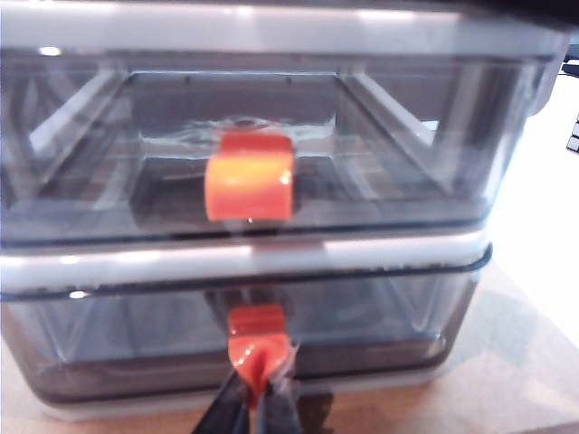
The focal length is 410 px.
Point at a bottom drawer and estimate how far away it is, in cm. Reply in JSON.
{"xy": [119, 344], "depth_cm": 11.1}
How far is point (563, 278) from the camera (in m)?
0.344
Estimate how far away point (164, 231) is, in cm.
9.9
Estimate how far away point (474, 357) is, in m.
0.147
